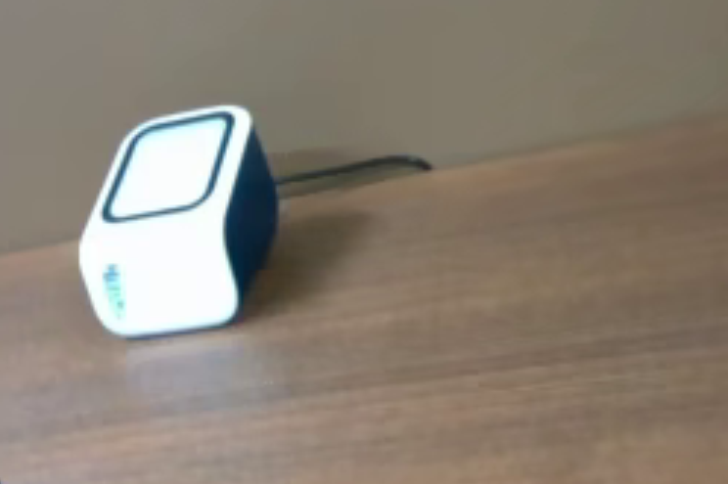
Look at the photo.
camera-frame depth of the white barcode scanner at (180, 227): 20.1 in
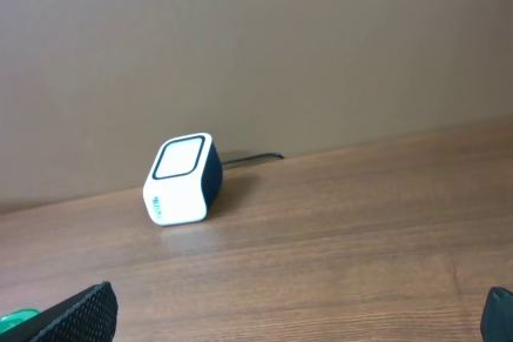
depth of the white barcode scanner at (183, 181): 20.1 in
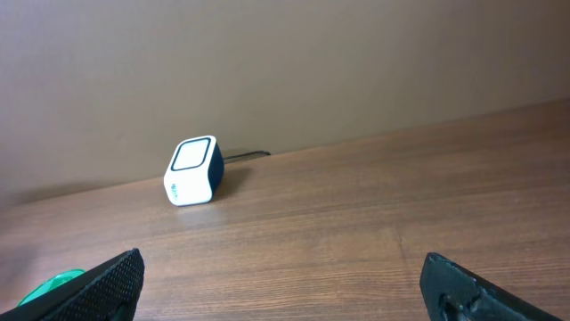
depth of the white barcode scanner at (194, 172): 20.1 in
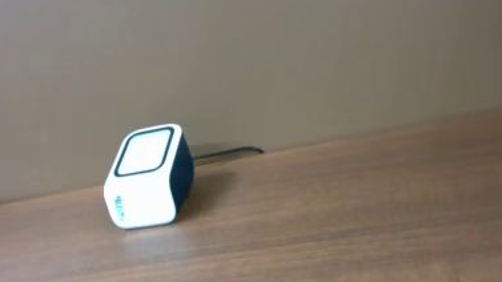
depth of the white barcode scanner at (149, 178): 20.1 in
